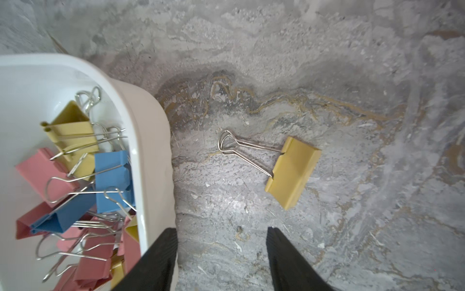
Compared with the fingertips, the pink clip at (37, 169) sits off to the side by 0.176 m to the left.
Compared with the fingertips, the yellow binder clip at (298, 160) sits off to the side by 0.059 m to the right.
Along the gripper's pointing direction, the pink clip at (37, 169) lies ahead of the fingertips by 0.062 m.
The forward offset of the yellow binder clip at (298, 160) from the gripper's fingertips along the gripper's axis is 0.049 m.
